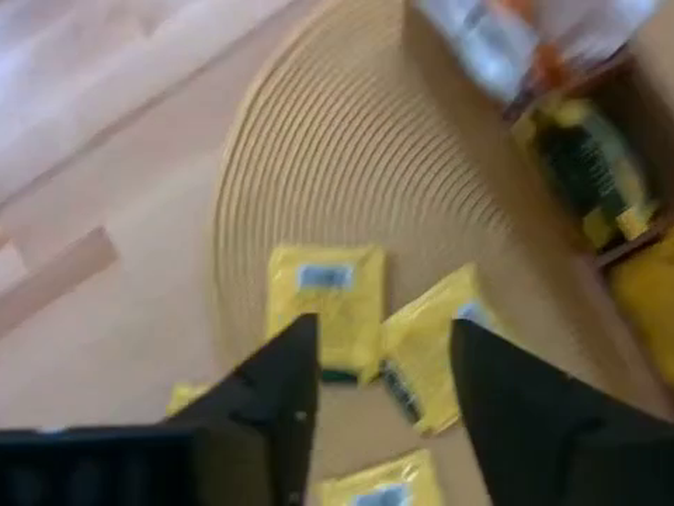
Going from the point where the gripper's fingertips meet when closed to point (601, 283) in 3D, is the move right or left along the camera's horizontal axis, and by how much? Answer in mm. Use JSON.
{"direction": "right", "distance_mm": 110}

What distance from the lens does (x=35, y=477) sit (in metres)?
0.04

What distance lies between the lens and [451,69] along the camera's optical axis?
0.25 metres

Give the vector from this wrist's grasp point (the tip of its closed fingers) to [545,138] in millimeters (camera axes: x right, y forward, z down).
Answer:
(77, 85, -70)

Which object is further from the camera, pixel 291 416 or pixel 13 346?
pixel 13 346

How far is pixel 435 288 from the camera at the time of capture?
25.2cm

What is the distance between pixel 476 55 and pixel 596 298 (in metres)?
0.13

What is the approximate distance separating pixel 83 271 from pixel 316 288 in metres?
0.14

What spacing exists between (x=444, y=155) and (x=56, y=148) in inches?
9.28

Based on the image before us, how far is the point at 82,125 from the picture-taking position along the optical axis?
0.28 meters

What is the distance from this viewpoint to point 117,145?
28.0 cm

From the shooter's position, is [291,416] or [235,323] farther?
[235,323]

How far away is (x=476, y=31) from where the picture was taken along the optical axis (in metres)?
0.19

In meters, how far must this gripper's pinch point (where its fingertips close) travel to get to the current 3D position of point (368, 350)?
0.14

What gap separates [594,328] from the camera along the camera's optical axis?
244 millimetres

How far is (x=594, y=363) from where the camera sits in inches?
9.55

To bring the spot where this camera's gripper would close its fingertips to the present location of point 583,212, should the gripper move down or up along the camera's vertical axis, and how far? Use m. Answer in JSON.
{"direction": "up", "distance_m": 0.037}

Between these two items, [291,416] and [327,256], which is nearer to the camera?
[291,416]

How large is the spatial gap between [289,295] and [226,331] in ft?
0.14

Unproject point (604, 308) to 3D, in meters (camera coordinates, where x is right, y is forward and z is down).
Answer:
(0.129, 0.213, 0.027)

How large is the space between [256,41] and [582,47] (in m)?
0.18

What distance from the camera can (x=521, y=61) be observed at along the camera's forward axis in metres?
0.18

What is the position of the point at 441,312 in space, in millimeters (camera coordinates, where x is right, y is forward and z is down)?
(57, 248, 33)

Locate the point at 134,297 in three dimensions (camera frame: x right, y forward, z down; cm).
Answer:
(-11.9, 27.0, 2.6)

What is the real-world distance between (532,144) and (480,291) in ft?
0.29
